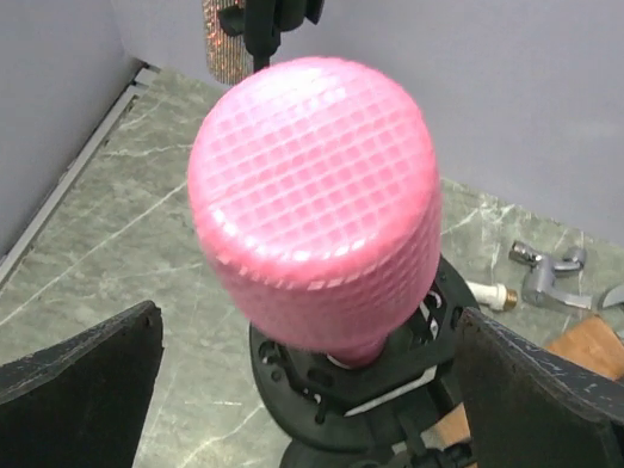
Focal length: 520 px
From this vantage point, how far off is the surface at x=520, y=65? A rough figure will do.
45 cm
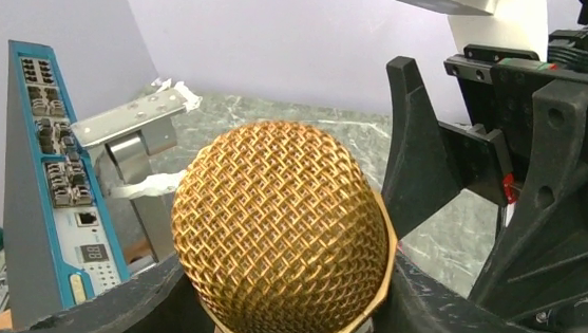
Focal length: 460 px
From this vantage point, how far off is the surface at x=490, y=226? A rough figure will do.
60 cm
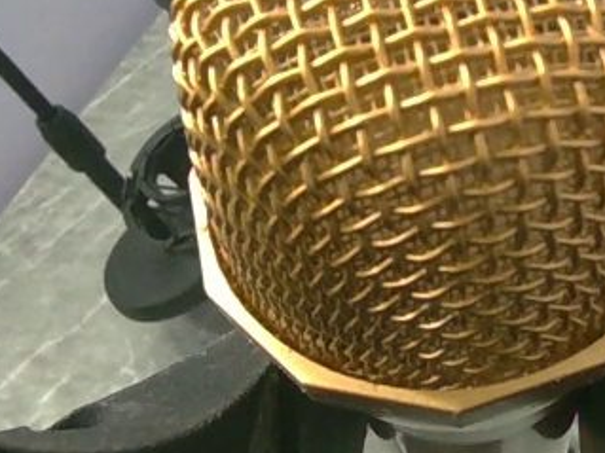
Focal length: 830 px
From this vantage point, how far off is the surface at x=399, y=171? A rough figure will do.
6 cm
